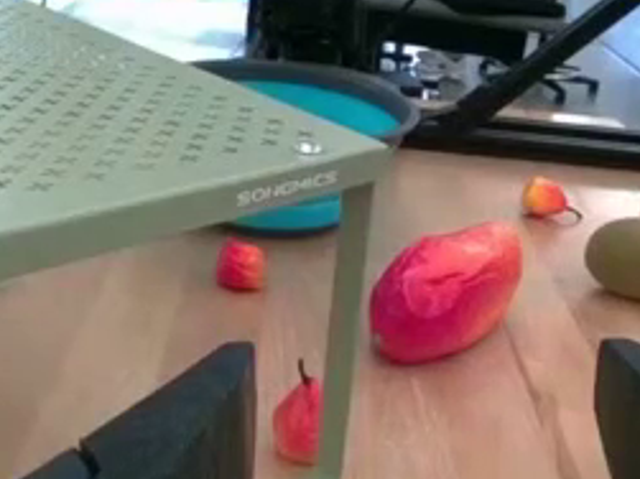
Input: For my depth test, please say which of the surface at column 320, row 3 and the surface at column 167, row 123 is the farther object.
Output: surface at column 320, row 3
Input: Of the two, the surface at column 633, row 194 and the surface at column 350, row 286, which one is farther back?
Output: surface at column 633, row 194
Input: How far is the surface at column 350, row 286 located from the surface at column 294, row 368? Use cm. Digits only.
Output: 12.9
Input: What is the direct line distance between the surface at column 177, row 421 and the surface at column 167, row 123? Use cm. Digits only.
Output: 20.9
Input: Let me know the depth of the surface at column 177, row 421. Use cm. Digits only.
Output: 8.1
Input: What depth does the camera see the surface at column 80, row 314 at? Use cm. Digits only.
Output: 44.9
